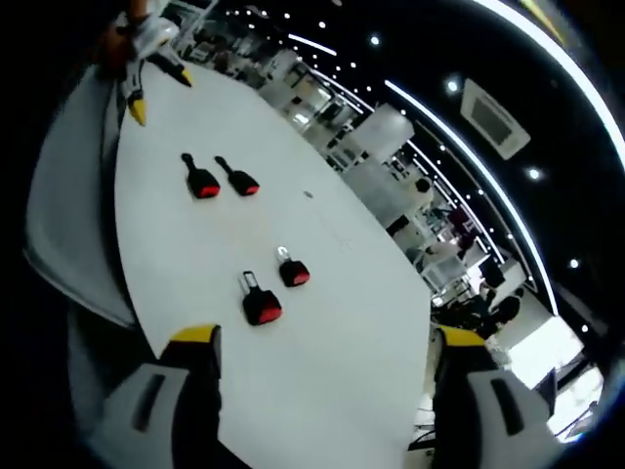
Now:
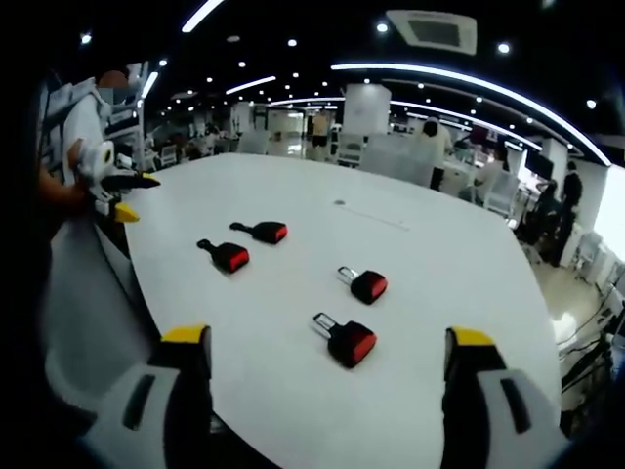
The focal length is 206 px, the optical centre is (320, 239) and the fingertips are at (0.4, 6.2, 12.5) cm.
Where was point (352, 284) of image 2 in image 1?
[282, 264]
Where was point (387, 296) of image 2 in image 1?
[303, 289]
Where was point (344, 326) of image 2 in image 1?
[262, 291]
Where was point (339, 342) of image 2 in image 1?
[253, 301]
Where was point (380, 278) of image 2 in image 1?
[305, 273]
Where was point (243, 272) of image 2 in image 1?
[207, 203]
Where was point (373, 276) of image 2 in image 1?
[301, 267]
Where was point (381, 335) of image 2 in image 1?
[286, 314]
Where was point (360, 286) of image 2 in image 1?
[288, 270]
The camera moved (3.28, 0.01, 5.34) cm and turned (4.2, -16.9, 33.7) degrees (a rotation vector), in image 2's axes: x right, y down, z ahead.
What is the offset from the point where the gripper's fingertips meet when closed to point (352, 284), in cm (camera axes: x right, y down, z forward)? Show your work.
In image 1: (282, 264)
Lens distortion: small
Corrected for the turn = (282, 264) rotated by (-4.2, 16.9, -33.7) degrees = (365, 278)
Disparity in x = 365 - 352 = 13 px
Pixels from centre = 365 - 320 = 45 px
Depth = (focal length * move right - pixels from centre * move ahead) / disparity = (206 * 3.28 - 45 * 5.34) / 13 = (675.68 - 240.3) / 13 = 435.38 / 13 = 33.5 cm
Right of the camera ~ 5.2 cm
Down from the camera ~ 7.6 cm
From the fingertips = (right, down, depth) - fingertips = (5.2, 7.6, 33.5) - (0.4, 6.2, 12.5) = (4.8, 1.4, 21.0) cm
Between the fingers? no
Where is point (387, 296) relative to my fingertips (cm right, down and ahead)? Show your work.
In image 1: (303, 289)
Lens distortion: too large to triangulate
Estimated depth ~ 32.3 cm
Right of the camera ~ 11.1 cm
Down from the camera ~ 9.6 cm
From the fingertips = (right, down, depth) - fingertips = (11.1, 9.6, 32.3) - (0.4, 6.2, 12.5) = (10.7, 3.4, 19.8) cm
Between the fingers? no
